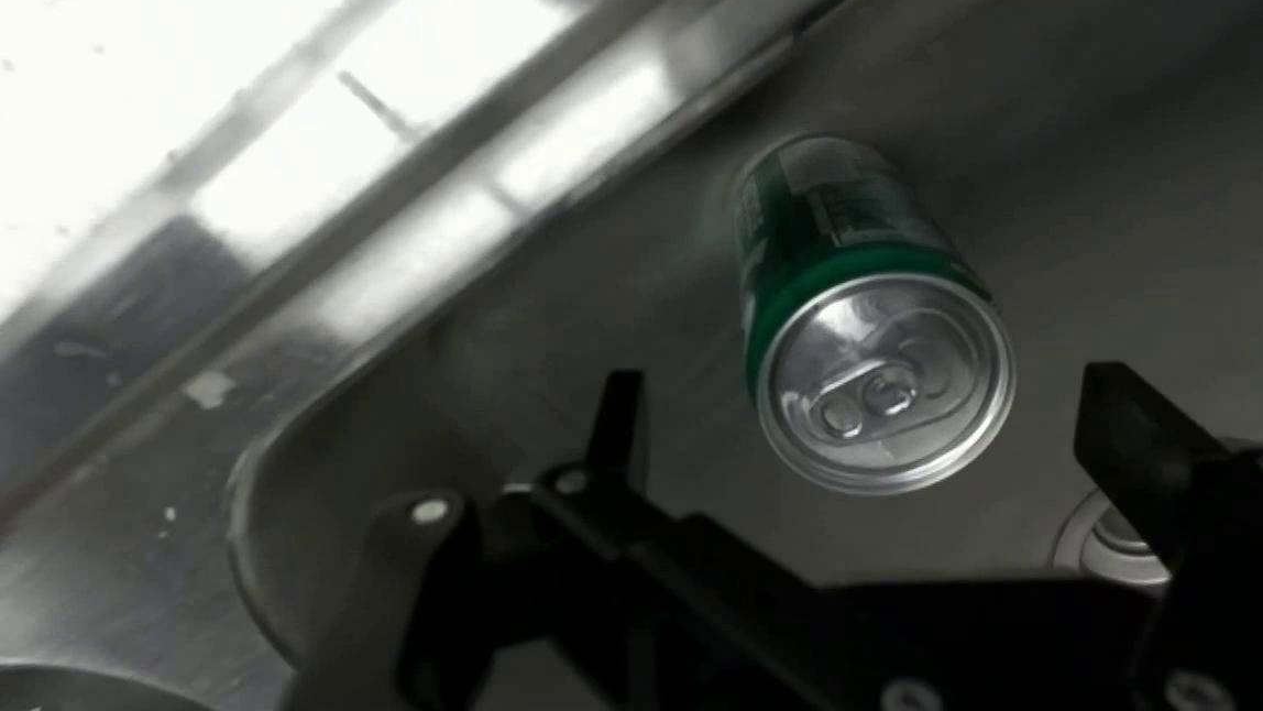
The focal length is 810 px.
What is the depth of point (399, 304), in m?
0.14
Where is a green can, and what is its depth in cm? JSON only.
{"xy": [877, 343], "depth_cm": 16.3}
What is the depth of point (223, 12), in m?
0.12
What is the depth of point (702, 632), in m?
0.09
